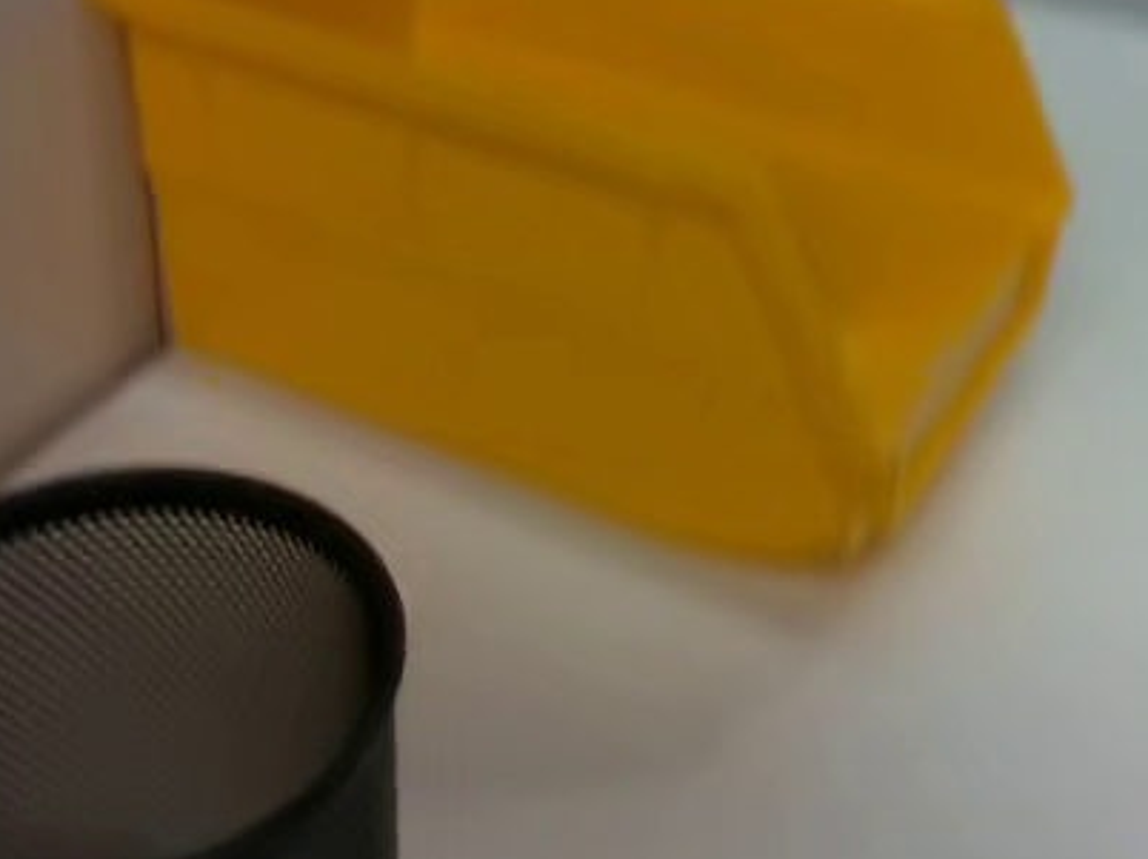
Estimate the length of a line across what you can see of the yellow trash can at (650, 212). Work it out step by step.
Physical size ≈ 23.8 cm
Edge pixels: (135, 89), (1035, 305)
Apparent size = √((1035 − 135)² + (305 − 89)²) = 926 px
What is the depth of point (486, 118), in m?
0.38
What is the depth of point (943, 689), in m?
0.39
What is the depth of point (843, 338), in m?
0.50
